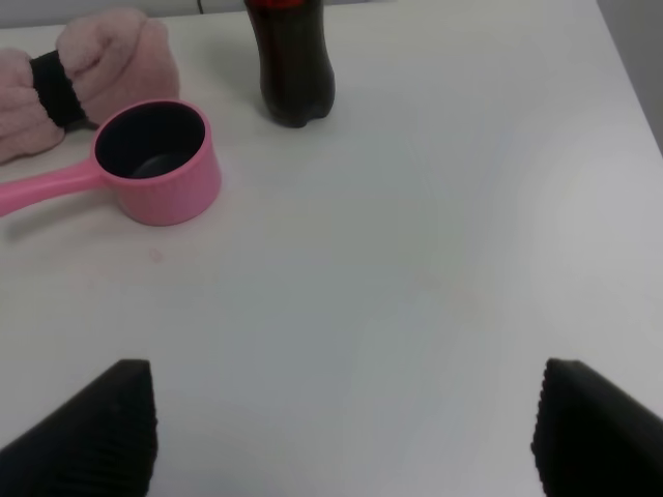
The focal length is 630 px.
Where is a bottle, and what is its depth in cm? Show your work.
Location: (297, 85)
Edges: (261, 65), (327, 55)
Size in pixels = sqrt((327 - 261)**2 + (65 - 55)**2) = 67 px
Real size ~ 5.6 cm
Distance from the camera = focal length * real size / size in pixels = 630 * 5.6 / 67 = 52.7 cm
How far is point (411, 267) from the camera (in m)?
0.46
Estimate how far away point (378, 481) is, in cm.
36.5
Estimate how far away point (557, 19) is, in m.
0.64
